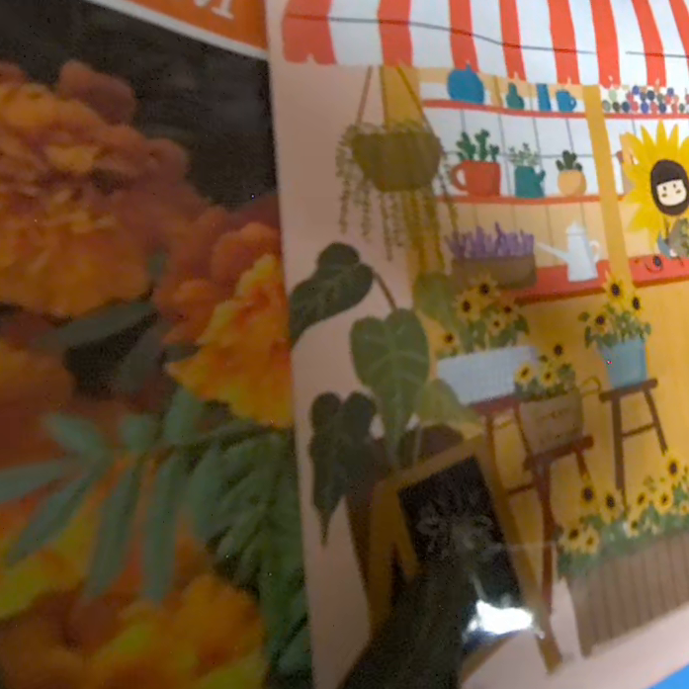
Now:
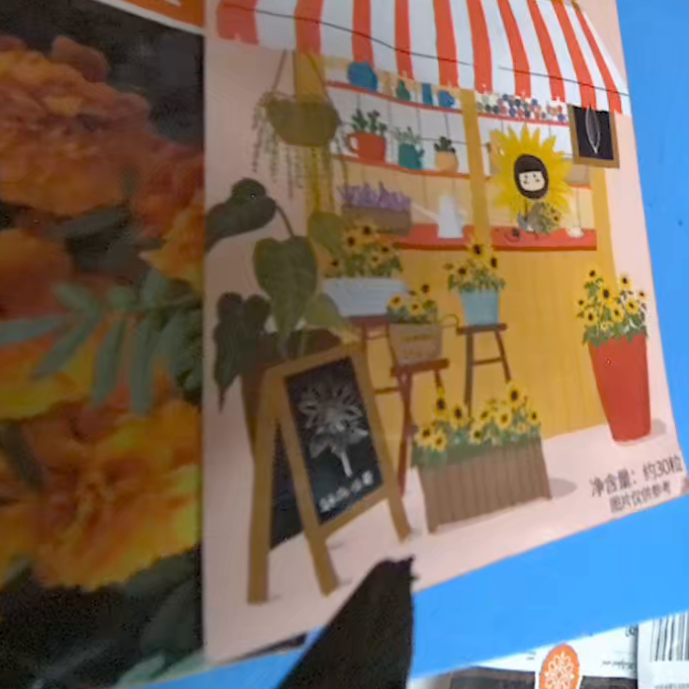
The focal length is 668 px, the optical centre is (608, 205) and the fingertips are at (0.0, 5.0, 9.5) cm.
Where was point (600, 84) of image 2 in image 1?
out of view
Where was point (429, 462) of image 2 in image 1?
[579, 569]
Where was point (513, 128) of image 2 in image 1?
[647, 128]
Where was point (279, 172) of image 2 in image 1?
[373, 229]
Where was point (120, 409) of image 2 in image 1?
[128, 596]
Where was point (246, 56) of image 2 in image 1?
[322, 82]
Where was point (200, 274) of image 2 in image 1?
[270, 380]
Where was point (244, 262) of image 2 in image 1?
[340, 351]
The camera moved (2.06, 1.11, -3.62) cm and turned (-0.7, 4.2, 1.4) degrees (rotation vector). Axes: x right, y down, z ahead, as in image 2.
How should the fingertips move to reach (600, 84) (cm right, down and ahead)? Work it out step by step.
In image 1: out of view, so can't triangulate
Depth ≈ 19.2 cm
Right of the camera ≈ -0.2 cm
Down from the camera ≈ -3.3 cm
Offset = (right, down, depth) − fingertips = (-0.2, -3.3, 19.2) − (0.0, 5.0, 9.5) = (-0.2, -8.3, 9.7) cm
If I closed now, would that point be between the fingertips? no
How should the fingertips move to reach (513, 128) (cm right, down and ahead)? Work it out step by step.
In image 1: (647, 128)
Lens distortion: small
Corrected for the turn = (647, 128) rotated by (0.7, -4.2, -1.4) degrees = (596, 120)
Parallax in x = 596 − 513 = 83 px
Pixels from centre = 596 − 608 = -12 px
Depth = (focal length × move right − pixels from centre × move ahead) / parallax = (668 × 2.06 − (-12) × (-3.62)) / 83 = (1376.08 − 43.44) / 83 = 1332.64 / 83 = 16.1 cm
Right of the camera = (x − centre x) × depth / focal length = (513 − 608) × 16.1 / 668 = -2.3 cm
Down from the camera = (y − centre y) × depth / focal length = (128 − 205) × 16.1 / 668 = -1.9 cm
Offset = (right, down, depth) − fingertips = (-2.3, -1.9, 16.1) − (0.0, 5.0, 9.5) = (-2.3, -6.9, 6.6) cm
If I closed now, would that point be between the fingertips? no
